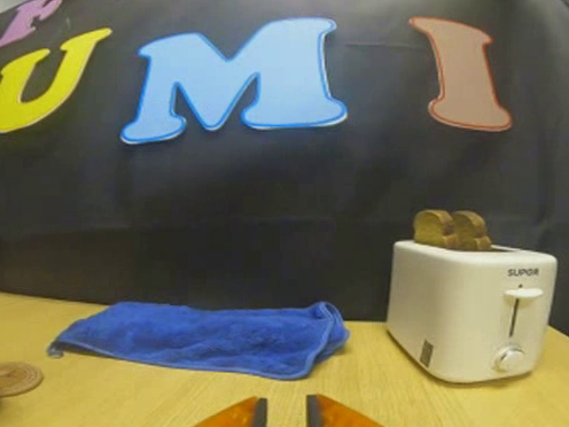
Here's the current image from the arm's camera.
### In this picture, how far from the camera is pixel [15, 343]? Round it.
Around 37 centimetres.

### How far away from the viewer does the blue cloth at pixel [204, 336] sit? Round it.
Around 40 centimetres.

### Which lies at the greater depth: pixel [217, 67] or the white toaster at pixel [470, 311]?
Pixel [217, 67].

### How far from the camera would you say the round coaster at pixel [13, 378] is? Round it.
Around 27 centimetres.

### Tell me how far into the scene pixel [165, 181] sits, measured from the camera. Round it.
Around 58 centimetres.

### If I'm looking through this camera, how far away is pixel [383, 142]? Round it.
Around 53 centimetres.

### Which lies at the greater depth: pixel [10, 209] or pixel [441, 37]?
Pixel [10, 209].

